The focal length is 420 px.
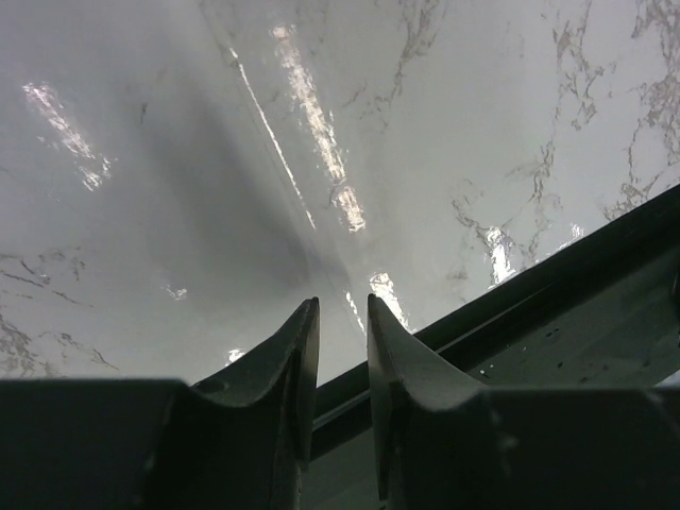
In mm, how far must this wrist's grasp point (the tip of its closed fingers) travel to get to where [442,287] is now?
53

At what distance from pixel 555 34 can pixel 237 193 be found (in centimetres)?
12.4

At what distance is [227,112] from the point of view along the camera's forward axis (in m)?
0.12

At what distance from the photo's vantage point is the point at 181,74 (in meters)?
0.11

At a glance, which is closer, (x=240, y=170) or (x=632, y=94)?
(x=240, y=170)

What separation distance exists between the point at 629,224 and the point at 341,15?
0.18 meters

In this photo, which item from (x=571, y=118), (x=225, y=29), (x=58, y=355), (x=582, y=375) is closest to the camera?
(x=225, y=29)

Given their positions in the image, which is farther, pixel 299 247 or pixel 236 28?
pixel 299 247

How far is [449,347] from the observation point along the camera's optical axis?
205 millimetres

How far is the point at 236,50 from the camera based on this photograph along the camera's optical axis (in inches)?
4.47

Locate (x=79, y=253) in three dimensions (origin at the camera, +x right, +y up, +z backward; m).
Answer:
(-0.079, 0.001, -0.122)

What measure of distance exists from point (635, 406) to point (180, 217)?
4.83 inches

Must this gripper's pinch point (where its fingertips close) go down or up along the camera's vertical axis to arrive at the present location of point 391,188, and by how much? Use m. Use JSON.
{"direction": "up", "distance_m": 0.043}

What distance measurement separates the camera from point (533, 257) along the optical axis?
191mm

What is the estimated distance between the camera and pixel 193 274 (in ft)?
0.45

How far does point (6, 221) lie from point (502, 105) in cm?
16.0

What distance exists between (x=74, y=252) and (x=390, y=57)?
0.11 metres

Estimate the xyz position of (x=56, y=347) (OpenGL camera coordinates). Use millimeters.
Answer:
(-93, -29, -132)

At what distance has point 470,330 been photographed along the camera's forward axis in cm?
20.4

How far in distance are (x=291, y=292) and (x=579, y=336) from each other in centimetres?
17.0

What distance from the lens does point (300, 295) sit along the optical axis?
0.16 m

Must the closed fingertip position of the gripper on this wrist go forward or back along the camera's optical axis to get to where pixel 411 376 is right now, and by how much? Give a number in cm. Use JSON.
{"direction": "back", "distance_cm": 6.6}

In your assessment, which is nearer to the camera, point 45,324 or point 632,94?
point 45,324

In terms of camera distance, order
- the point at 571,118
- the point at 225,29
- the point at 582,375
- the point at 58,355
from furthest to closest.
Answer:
the point at 582,375
the point at 571,118
the point at 58,355
the point at 225,29

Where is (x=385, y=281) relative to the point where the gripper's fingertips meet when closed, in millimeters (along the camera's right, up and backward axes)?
(17, 9, -17)

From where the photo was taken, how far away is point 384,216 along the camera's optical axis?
0.15 meters

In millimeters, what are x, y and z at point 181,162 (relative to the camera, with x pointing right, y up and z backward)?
(-48, 28, -121)
